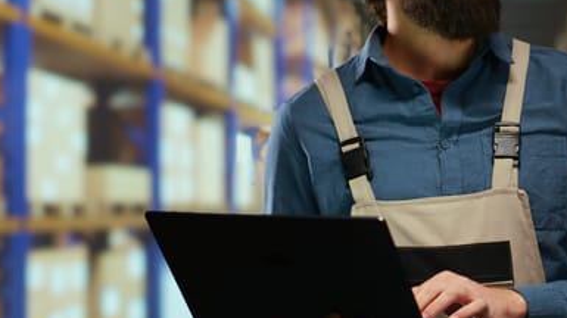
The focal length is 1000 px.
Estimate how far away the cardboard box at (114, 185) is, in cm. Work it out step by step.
Edges: (86, 185), (150, 185)
True size ≈ 29.4 cm
Apparent size = 150 - 86 = 64 px
Depth = focal length · true size / apparent size = 1000 · 29.4 / 64 = 459.4 cm
